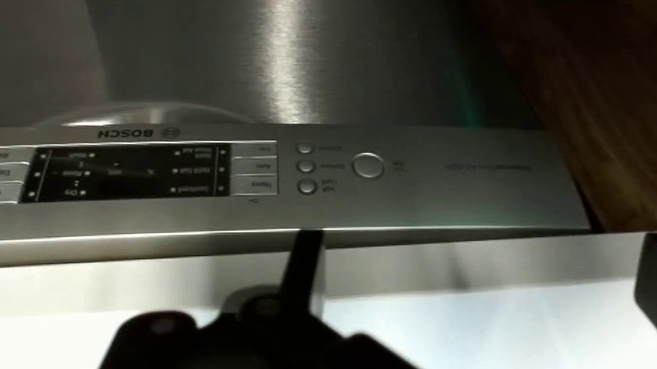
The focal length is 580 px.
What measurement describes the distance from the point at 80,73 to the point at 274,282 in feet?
0.851

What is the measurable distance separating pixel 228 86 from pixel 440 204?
202 mm

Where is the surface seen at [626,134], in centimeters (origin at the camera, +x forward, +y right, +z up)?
(45.6, 24.0, 4.0)

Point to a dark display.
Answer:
(127, 173)

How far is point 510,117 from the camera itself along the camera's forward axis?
0.449 meters

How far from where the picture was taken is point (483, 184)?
1.251 ft

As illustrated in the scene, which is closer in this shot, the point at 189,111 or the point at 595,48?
the point at 189,111

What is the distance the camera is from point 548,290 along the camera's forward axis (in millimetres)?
328

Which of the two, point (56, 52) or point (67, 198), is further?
point (56, 52)

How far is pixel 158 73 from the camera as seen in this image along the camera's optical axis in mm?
480

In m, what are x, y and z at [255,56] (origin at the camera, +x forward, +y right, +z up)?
(0.504, -0.062, 0.109)

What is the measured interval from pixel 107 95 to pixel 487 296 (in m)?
0.315

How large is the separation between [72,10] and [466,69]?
363 mm

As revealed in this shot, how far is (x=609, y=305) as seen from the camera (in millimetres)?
337

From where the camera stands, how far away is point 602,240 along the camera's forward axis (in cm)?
35.1

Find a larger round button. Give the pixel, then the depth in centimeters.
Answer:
[369, 165], 38.8 centimeters

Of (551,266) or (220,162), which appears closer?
(551,266)

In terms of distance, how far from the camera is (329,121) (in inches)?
17.22

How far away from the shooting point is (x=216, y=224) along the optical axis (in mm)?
349
